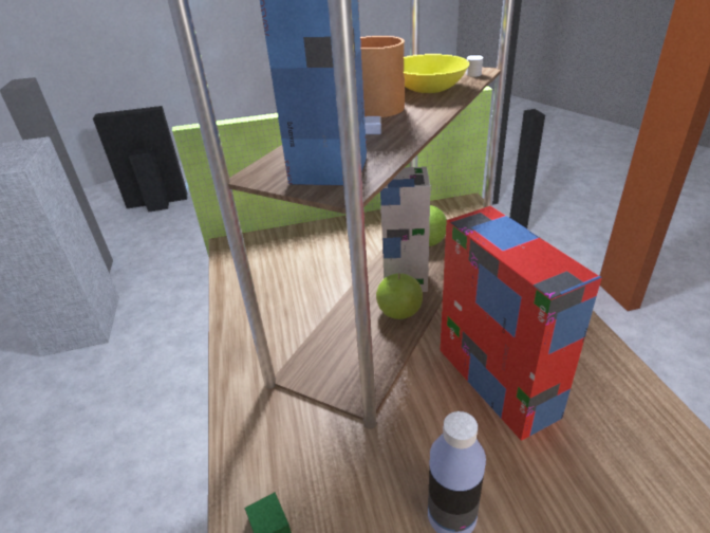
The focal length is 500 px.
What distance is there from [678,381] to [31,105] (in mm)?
2656

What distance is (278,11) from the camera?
0.411 m

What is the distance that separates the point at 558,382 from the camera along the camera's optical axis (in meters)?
0.560

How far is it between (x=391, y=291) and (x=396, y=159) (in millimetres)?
254

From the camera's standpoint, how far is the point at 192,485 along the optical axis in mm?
1544

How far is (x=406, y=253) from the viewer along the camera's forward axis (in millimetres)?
786

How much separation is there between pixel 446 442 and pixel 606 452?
0.255 metres

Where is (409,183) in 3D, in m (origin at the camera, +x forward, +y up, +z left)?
(0.726, 0.122, -0.080)

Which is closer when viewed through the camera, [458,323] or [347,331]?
[458,323]

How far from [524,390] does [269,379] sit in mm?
331

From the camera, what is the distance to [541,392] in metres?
0.554

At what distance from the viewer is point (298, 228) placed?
1.036 m

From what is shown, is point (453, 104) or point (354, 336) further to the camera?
point (354, 336)

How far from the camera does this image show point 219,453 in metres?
0.612

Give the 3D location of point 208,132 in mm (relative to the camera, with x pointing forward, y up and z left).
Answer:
(479, 127, 139)

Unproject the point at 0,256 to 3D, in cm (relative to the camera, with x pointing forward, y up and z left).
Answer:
(179.2, 3.5, 124.6)

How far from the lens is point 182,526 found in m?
1.444

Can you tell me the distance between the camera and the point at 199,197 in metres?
0.972

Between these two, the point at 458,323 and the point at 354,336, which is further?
the point at 354,336

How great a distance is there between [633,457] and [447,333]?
0.861 feet

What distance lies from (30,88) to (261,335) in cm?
196.4
